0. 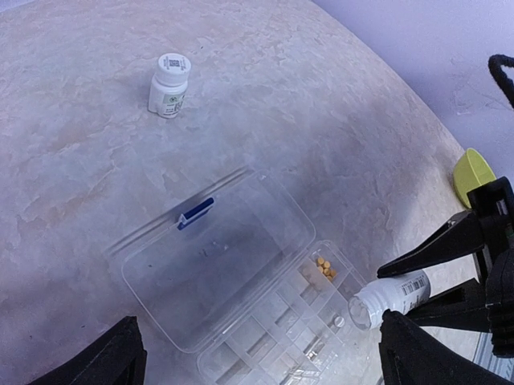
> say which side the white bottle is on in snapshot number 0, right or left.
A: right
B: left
B
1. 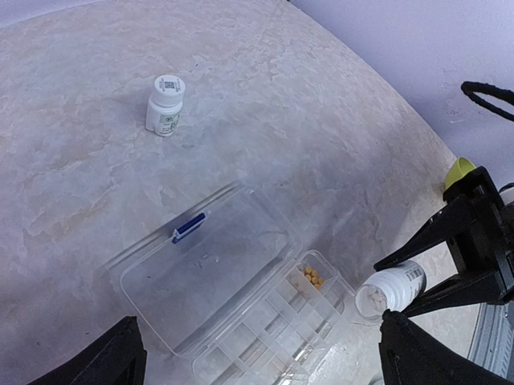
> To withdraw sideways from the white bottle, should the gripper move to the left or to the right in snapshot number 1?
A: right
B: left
A
